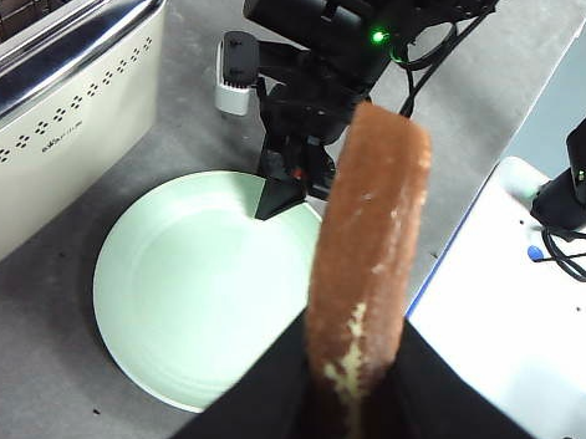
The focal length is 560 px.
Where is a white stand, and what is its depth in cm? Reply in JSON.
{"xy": [528, 287], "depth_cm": 58.3}
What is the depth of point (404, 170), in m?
0.086
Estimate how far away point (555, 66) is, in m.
0.785
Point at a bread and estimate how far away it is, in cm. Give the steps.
Location: (368, 200)
Edges: (335, 417), (390, 112)
Apparent size = sqrt((390 - 335)**2 + (417 - 112)**2) = 310 px
True size ~ 4.8 cm
Distance = focal length * true size / apparent size = 560 * 4.8 / 310 = 8.7 cm
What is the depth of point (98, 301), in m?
0.420
